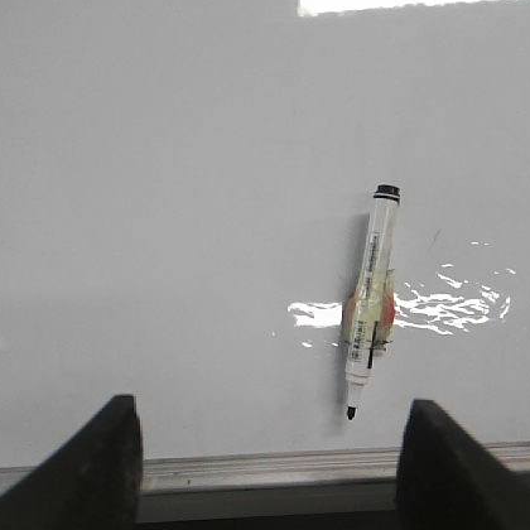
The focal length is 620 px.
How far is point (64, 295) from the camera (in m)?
0.37
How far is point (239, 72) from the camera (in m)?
0.39
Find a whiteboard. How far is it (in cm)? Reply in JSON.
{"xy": [124, 178], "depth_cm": 38.0}
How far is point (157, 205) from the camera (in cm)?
37.9
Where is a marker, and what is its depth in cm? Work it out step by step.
Location: (370, 300)
Opposite edges: (366, 382), (378, 186)
Size in the image = √((378 − 366)² + (382 − 186)²) = 196 px
Actual size ≈ 11.3 cm
Depth = focal length × actual size ÷ size in the image = 620 × 11.3 ÷ 196 = 35.7 cm
